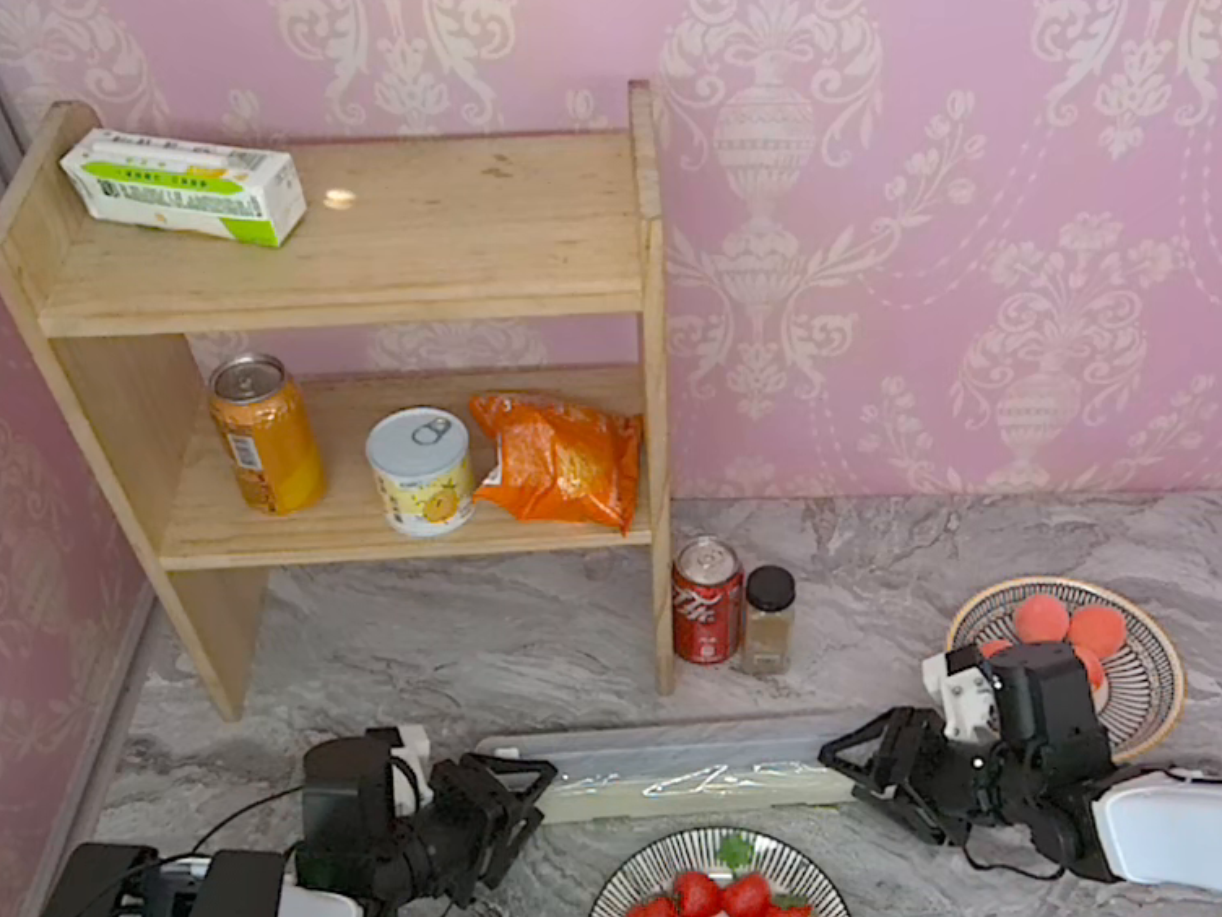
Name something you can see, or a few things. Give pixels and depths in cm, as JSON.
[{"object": "wooden two-tier shelf", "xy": [114, 329], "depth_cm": 74.2}, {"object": "orange snack bag", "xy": [553, 464], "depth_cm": 90.0}, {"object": "white yellow cup container", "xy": [424, 465], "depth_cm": 88.0}, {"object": "orange drink can", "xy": [270, 426], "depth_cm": 85.2}]
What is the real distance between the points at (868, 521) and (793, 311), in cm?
24.3
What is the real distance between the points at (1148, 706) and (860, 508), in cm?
34.5
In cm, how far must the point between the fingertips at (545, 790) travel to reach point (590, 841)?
6.4
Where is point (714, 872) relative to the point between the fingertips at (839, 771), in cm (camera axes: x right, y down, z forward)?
-10.0, 7.8, -1.3
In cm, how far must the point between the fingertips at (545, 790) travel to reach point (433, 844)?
13.4
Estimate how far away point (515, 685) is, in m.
1.09
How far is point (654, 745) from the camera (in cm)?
97.8
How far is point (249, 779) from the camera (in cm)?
103.3
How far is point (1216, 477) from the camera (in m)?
1.25
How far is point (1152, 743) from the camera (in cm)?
102.7
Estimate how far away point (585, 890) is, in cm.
96.5
